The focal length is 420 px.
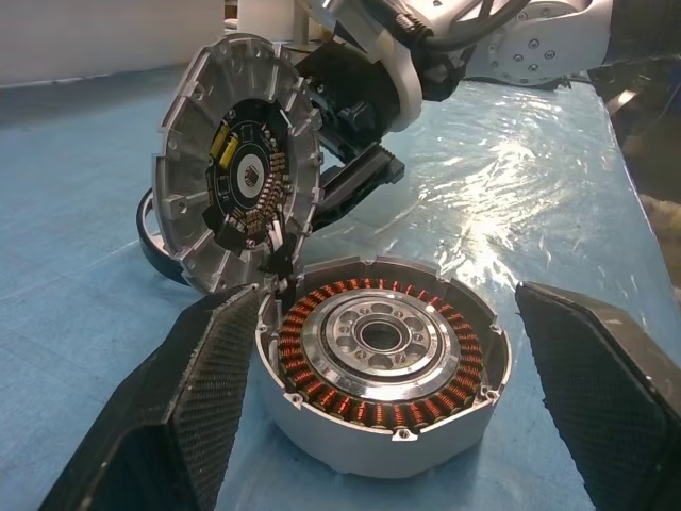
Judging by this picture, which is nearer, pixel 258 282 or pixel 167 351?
pixel 167 351

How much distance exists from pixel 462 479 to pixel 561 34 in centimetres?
24.1

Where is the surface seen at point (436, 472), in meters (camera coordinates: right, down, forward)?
(0.032, 0.071, 0.142)

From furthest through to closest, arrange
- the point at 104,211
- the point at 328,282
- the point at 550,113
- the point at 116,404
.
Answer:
the point at 550,113
the point at 104,211
the point at 328,282
the point at 116,404

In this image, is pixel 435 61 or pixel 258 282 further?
pixel 435 61

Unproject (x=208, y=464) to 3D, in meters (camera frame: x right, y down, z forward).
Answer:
(-0.023, 0.035, 0.072)

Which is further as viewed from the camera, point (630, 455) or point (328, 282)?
point (328, 282)

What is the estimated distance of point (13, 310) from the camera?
0.186 meters

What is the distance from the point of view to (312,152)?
174 mm

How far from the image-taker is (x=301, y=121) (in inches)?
6.46

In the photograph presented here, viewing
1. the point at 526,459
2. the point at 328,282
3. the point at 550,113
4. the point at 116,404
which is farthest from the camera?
the point at 550,113

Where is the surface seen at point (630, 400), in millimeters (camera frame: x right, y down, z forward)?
(44, 21, 63)

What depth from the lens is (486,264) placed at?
25.8 cm

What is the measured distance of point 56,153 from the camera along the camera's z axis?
35.4 cm

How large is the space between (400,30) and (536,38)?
4.04 inches

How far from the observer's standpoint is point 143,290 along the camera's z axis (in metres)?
0.208

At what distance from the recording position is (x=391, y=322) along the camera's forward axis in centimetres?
16.2

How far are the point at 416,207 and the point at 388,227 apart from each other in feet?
0.145

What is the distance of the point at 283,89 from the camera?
0.150 m

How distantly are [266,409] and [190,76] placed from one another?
0.380 ft

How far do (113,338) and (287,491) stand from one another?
0.103 metres

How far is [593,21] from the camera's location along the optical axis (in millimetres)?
228

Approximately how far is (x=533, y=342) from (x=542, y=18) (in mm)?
216
